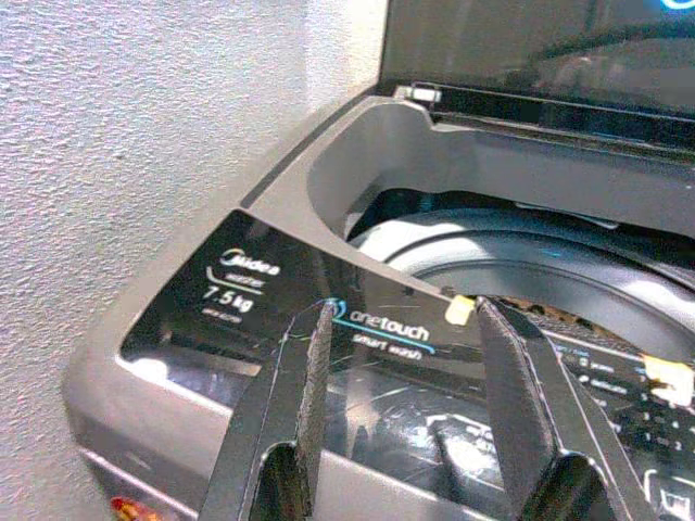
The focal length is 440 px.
(1) Tell me how far into the scene the spot at pixel x=526, y=461 sits, measured from the camera. Use centimeters. Return JSON.
Solution: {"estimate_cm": 7.6}
(2) In three-dimensional space, how far apart are the spot at pixel x=526, y=461 and the spot at pixel x=253, y=17? Use centimeters. Return JSON.
Solution: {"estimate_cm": 53.8}
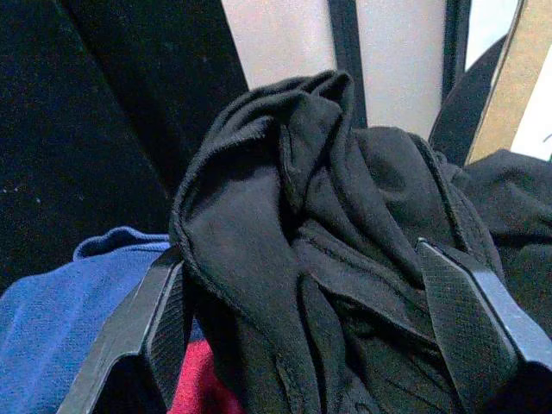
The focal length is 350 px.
(3) Tell me how far into the scene the spot at pixel x=202, y=65 sits, measured from the camera. Use centimeters. Return JSON.
Solution: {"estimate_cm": 33.1}
(4) In three-dimensional space, how far apart are the spot at pixel x=87, y=388 and the spot at pixel x=202, y=65? Use centimeters. Return JSON.
Solution: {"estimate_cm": 31.7}
